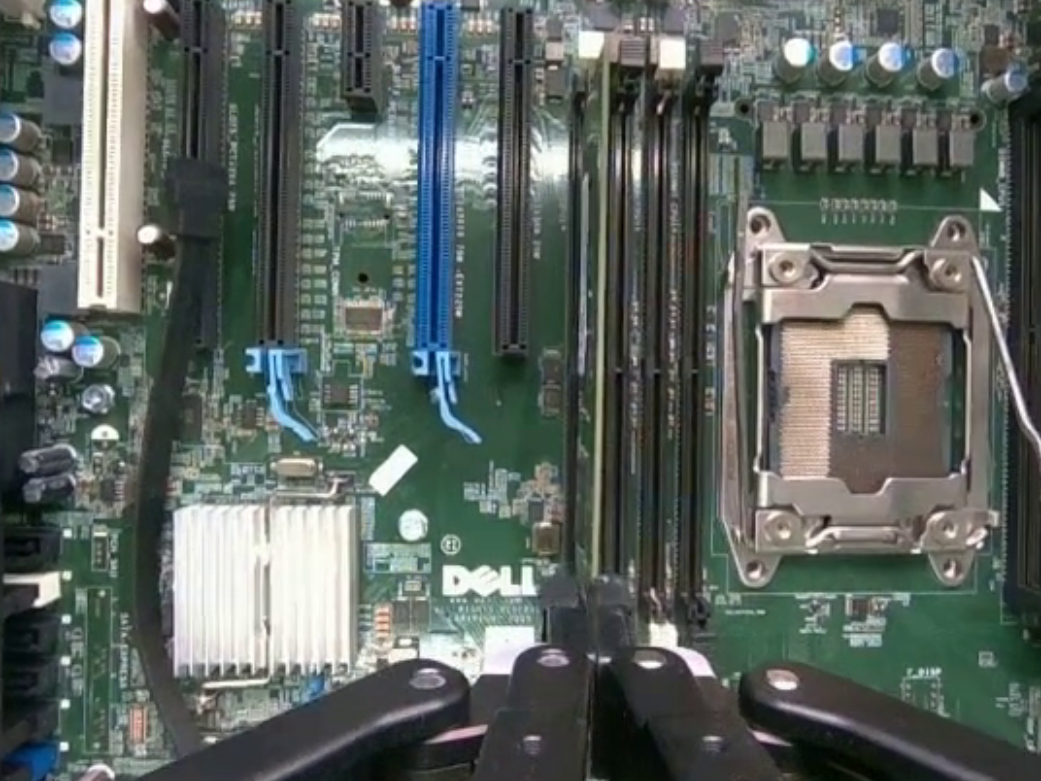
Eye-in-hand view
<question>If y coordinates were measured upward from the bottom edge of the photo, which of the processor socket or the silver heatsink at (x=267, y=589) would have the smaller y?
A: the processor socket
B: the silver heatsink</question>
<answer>B</answer>
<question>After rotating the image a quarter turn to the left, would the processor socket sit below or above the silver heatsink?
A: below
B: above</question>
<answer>B</answer>
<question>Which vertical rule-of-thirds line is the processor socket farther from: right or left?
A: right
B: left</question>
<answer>B</answer>
